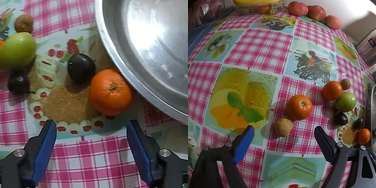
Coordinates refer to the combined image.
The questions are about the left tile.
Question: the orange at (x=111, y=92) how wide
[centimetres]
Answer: 3.3 centimetres.

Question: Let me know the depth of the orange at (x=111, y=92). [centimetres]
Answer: 11.8 centimetres.

